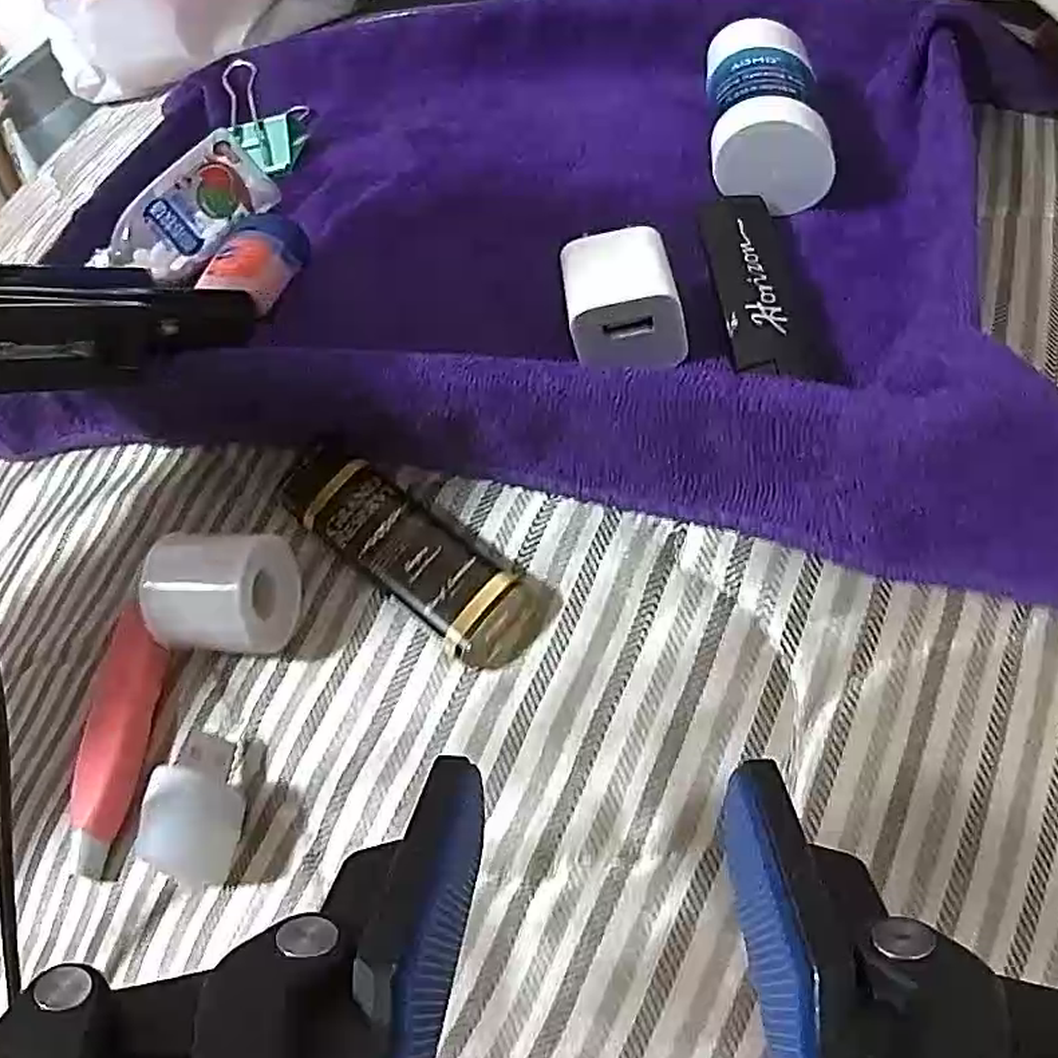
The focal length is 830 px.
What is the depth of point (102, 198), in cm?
27.8
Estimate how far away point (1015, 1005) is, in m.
0.070
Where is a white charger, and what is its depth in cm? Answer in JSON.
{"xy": [622, 291], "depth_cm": 18.7}
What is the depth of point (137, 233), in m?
0.252
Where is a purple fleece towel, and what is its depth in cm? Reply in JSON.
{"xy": [488, 134], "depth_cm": 28.0}
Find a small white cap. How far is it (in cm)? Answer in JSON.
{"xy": [770, 146], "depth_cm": 20.7}
